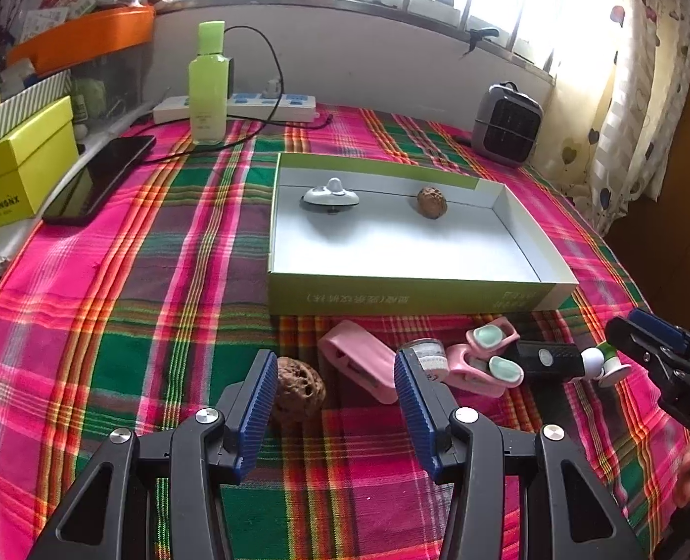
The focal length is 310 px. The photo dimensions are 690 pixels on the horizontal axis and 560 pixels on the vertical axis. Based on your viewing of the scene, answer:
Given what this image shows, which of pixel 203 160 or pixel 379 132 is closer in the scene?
pixel 203 160

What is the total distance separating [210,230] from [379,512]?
216mm

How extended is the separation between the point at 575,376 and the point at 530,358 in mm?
48

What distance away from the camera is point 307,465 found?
122 millimetres

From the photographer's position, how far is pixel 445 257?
240mm

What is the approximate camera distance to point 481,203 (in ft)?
1.005

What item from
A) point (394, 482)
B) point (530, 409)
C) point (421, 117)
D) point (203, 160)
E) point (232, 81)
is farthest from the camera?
point (421, 117)

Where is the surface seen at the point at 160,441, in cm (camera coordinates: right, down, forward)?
(-5.1, 4.5, 6.5)

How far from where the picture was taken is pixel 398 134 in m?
0.434

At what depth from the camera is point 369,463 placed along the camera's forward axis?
127mm

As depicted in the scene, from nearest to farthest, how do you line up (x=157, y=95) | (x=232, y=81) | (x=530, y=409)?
(x=530, y=409), (x=232, y=81), (x=157, y=95)

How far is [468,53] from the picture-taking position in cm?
49.1

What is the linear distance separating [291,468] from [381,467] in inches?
1.70

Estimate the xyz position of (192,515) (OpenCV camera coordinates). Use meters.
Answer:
(-0.030, 0.047, 0.041)

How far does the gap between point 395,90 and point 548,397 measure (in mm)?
627

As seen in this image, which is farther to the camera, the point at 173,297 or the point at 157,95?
the point at 157,95

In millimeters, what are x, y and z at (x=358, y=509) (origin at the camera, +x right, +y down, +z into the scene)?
(7, 105, 110)

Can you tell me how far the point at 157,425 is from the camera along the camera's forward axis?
0.386ft

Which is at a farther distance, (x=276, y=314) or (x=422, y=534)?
(x=276, y=314)

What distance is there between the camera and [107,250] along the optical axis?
184 millimetres

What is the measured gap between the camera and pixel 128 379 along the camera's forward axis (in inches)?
5.06

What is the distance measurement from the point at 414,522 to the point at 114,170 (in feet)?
1.236

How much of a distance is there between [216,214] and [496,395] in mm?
243
